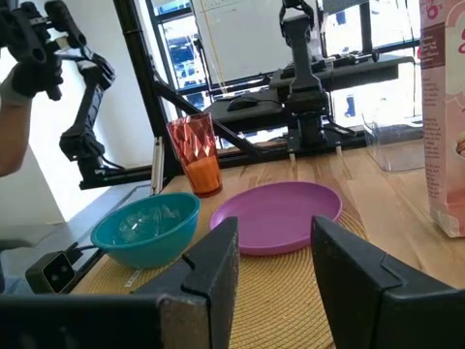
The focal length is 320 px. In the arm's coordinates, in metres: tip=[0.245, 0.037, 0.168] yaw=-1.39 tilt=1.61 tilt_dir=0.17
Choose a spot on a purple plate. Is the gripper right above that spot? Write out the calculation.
Purple plate: at (273, 208)
Spot straight below the gripper: below the picture
Offset right in the picture ≈ 0.002 m
Offset up in the picture ≈ 0.373 m
Picture right, in the arm's axes = (cos(yaw), sin(yaw)) = (cos(-1.39), sin(-1.39)) = (0.180, -0.984)
Picture up, in the arm's axes = (-sin(yaw), cos(yaw)) = (0.984, 0.180)
Move = offset right × picture right + offset up × picture up = 0.002 × (0.180, -0.984) + 0.373 × (0.984, 0.180) = (0.367, 0.065) m
Target = tip + move = (0.245, 0.037) + (0.367, 0.065) = (0.612, 0.102) m
Distance to move = √(0.367² + 0.065²) = 0.373 m
Lined up (within 0.02 m)? 0.373 ≥ 0.02, so no
